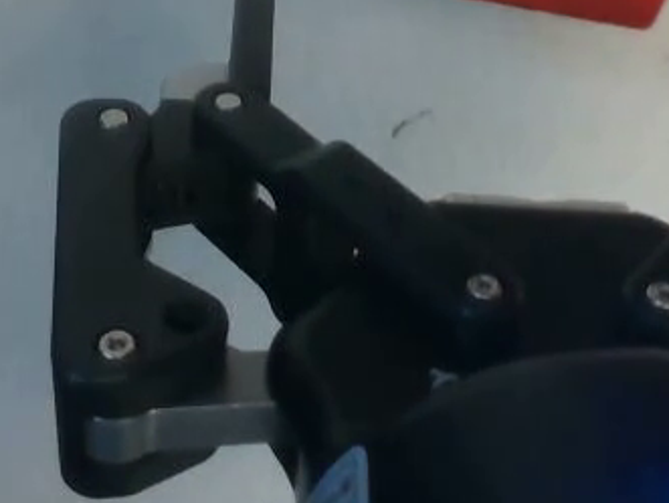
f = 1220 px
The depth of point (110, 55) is 0.358 meters.
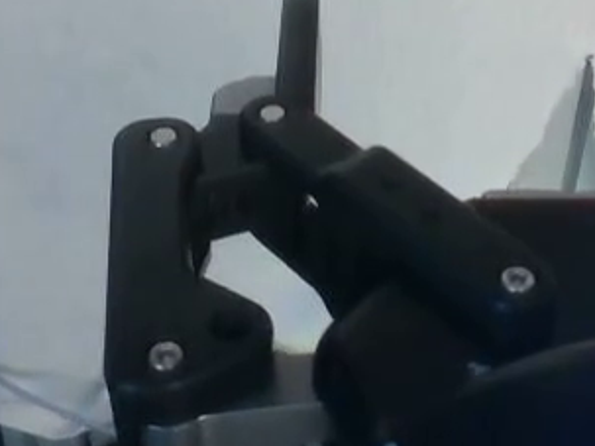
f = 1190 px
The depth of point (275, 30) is 0.631 meters.
